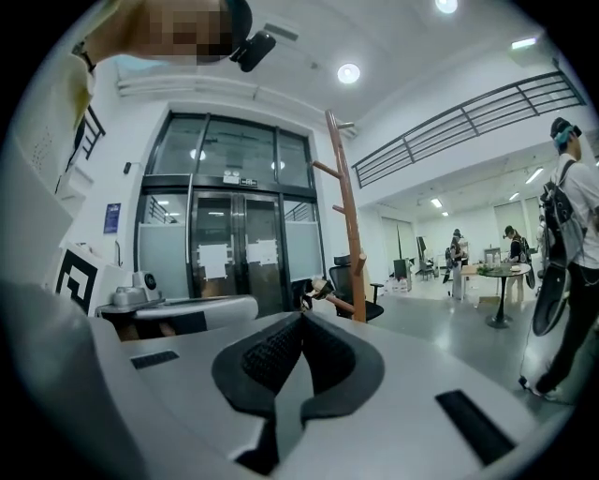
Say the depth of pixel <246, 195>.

8.8 ft

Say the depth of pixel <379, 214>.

15.0 ft

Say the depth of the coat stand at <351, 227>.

1.3 ft

